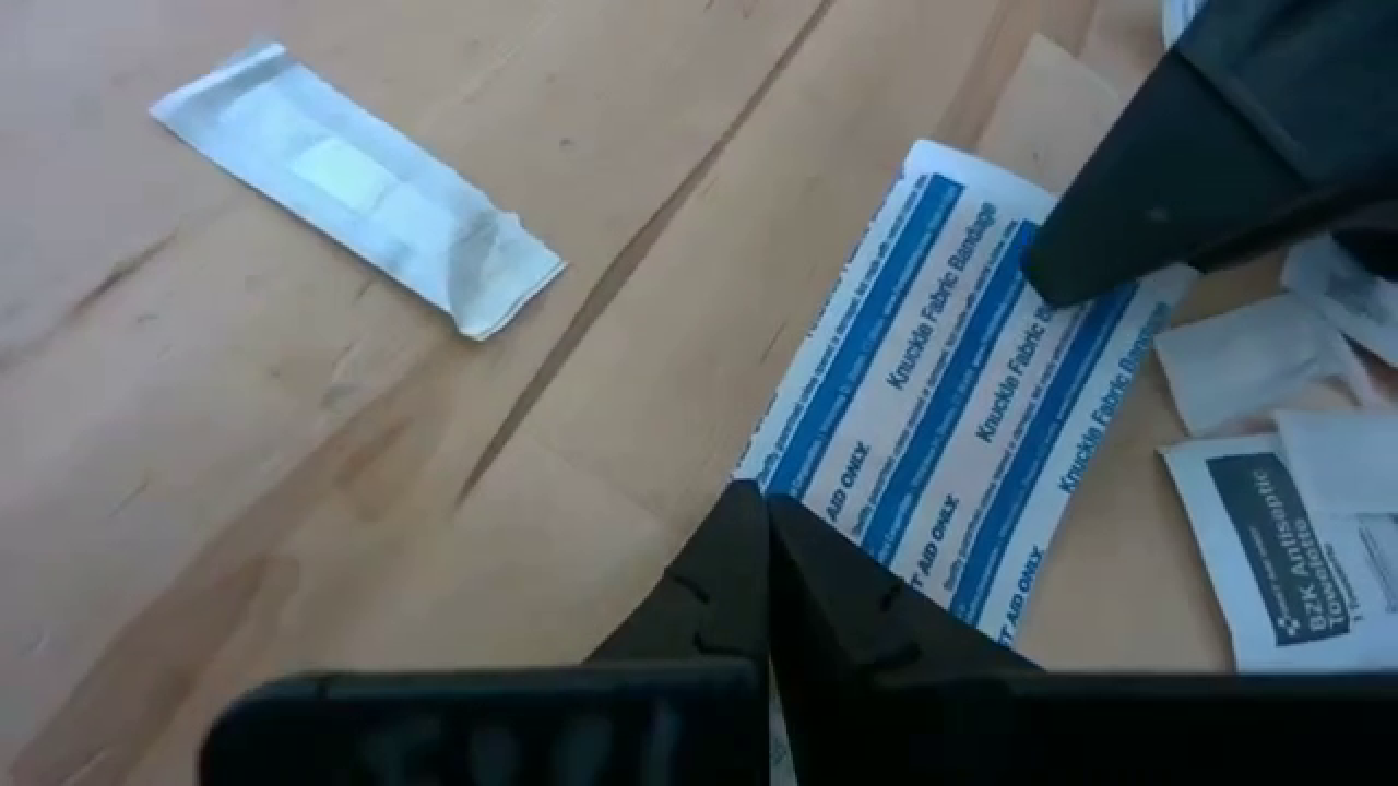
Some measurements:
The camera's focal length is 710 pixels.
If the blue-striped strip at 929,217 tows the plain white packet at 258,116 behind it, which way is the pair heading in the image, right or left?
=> right
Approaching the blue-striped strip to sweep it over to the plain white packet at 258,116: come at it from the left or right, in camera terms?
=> right
